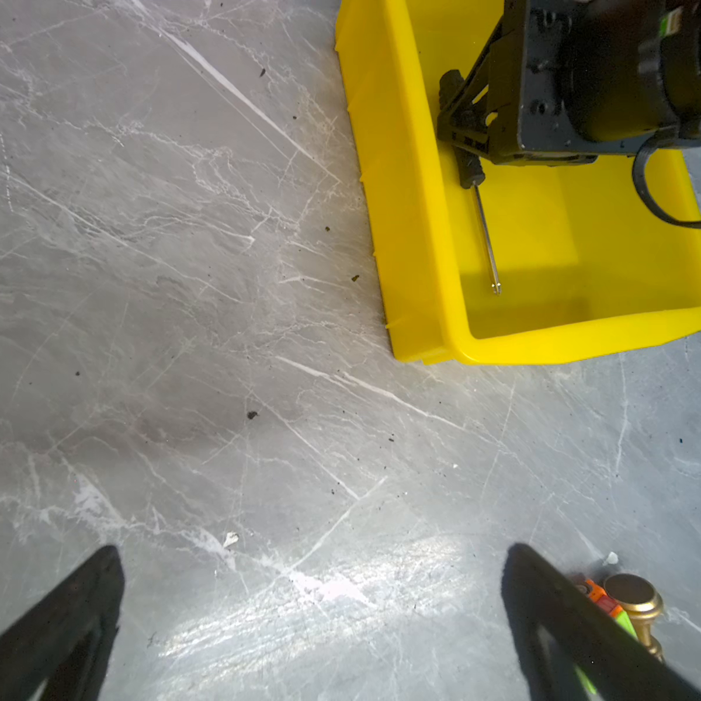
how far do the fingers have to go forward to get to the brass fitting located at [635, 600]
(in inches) 3.1 inches.
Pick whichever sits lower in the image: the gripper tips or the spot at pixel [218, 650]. The spot at pixel [218, 650].
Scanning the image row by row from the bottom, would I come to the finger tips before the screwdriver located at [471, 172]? Yes.
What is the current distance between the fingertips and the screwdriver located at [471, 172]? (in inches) 9.8 inches.
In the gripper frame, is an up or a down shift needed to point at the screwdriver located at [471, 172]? Up.
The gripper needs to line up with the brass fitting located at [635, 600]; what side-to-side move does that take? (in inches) 7.2 inches right.
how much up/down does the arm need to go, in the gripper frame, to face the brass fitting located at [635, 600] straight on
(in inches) 5.5 inches down.
